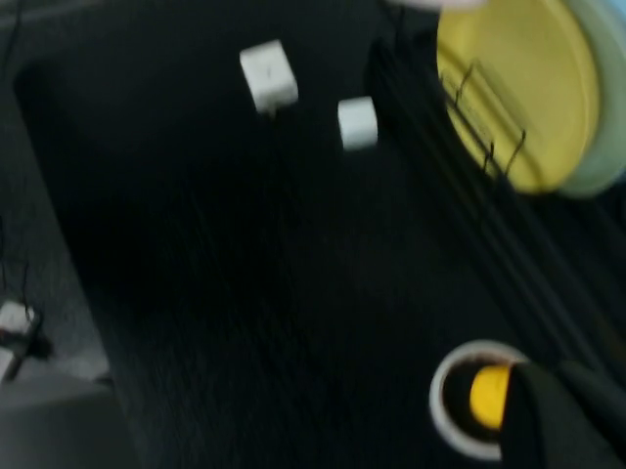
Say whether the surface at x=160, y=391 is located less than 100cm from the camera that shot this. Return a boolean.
True
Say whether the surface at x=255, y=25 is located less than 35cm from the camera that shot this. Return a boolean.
False
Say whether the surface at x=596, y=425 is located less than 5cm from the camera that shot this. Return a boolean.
False
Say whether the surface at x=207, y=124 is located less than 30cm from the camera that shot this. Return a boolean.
False
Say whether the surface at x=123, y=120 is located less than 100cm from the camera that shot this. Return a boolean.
True
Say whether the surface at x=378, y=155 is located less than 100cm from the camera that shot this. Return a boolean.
True
